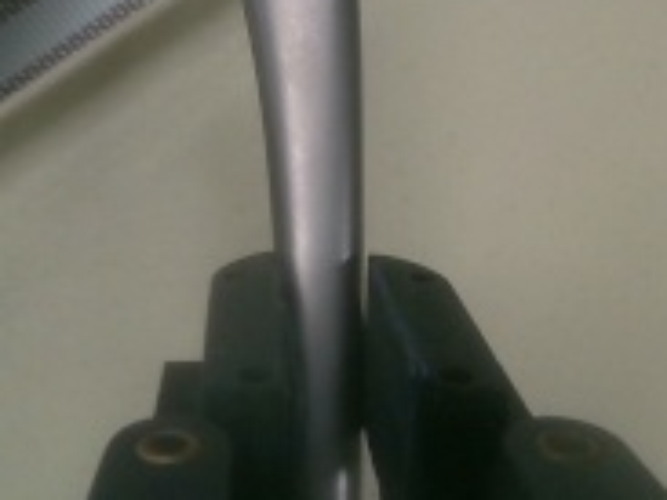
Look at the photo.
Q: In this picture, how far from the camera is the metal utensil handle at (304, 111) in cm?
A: 9.7 centimetres.
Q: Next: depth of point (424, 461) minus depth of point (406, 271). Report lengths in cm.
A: -2.1 centimetres.
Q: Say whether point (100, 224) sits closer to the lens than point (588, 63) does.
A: Yes.
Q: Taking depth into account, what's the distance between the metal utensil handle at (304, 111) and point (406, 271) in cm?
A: 2.3 centimetres.
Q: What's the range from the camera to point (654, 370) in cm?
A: 16.7 centimetres.
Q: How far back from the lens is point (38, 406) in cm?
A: 14.5 centimetres.
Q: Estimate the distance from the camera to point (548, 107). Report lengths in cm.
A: 17.8 centimetres.
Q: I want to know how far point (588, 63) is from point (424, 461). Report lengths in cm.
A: 13.0 centimetres.
